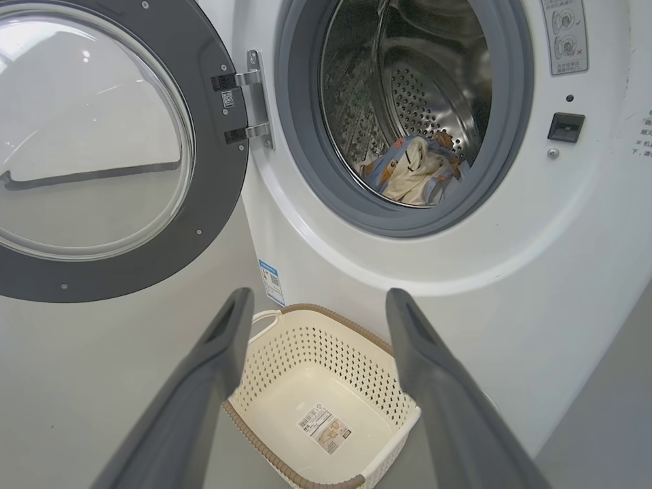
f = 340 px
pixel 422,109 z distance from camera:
63.3 cm
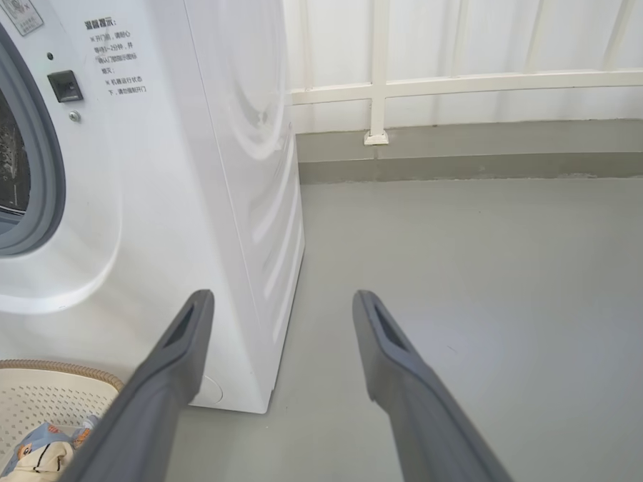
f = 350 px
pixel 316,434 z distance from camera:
46.0 cm
